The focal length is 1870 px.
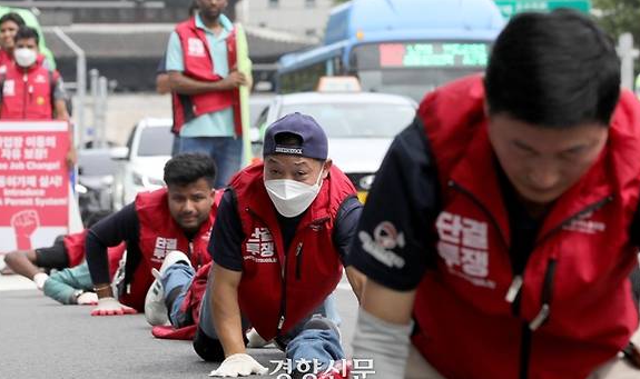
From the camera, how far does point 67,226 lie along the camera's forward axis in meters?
16.0

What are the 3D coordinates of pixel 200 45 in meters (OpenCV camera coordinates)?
(-0.82, -1.00, 12.92)

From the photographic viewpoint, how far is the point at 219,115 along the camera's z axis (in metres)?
12.7

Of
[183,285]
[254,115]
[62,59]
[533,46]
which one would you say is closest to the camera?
[533,46]

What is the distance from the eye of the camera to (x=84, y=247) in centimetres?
1109

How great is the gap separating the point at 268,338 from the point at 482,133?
13.6 feet

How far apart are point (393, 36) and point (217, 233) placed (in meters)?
19.9

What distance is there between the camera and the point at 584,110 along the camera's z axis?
9.85ft

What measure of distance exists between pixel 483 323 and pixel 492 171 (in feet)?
1.21

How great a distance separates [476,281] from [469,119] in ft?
0.97

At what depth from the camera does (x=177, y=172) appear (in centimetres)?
921

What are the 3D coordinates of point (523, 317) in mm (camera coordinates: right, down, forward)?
(366, 230, 3368)

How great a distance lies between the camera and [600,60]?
3057mm

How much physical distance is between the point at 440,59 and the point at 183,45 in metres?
13.3

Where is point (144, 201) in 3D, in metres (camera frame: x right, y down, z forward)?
(-0.91, 0.06, 9.64)

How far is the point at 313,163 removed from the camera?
23.1 feet

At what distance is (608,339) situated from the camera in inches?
137

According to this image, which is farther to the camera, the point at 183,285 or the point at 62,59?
the point at 62,59

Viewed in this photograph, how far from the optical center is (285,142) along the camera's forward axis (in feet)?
22.9

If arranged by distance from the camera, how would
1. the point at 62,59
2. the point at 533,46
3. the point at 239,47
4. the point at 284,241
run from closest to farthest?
the point at 533,46 < the point at 284,241 < the point at 239,47 < the point at 62,59

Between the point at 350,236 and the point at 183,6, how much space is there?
234ft

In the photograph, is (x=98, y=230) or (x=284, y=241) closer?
(x=284, y=241)
